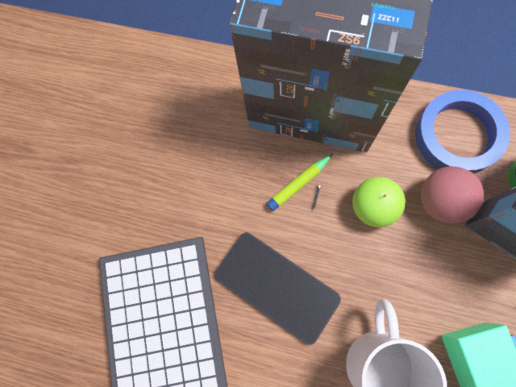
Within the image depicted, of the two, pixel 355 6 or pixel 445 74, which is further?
pixel 445 74

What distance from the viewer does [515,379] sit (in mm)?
416

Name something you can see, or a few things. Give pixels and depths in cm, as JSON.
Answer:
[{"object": "ball", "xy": [451, 194], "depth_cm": 45.1}]

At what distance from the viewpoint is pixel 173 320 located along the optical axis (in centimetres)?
48.1

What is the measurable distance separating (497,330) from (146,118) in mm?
491

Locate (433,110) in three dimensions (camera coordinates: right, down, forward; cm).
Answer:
(22.1, -10.4, 51.8)

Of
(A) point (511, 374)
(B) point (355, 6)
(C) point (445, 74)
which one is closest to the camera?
(B) point (355, 6)

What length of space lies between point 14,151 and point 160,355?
0.340 meters

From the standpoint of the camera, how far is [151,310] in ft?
1.591

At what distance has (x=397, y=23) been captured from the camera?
332 millimetres

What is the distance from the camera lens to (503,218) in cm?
42.9

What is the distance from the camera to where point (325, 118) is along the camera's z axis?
18.37 inches

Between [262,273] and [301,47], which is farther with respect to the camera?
[262,273]

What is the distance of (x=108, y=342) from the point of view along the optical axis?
48.2 centimetres

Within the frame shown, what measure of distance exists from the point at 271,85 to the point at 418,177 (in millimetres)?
233

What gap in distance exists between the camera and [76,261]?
521mm

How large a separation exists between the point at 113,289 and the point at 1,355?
159 millimetres

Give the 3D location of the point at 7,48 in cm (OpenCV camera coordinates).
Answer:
(-36.8, -21.2, 60.5)
